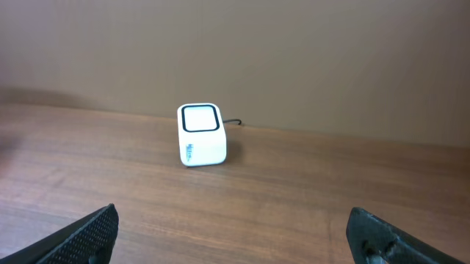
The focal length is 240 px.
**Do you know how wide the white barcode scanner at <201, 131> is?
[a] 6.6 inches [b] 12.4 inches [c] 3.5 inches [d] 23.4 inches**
c

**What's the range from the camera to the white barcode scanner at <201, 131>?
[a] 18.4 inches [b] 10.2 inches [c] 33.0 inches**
a

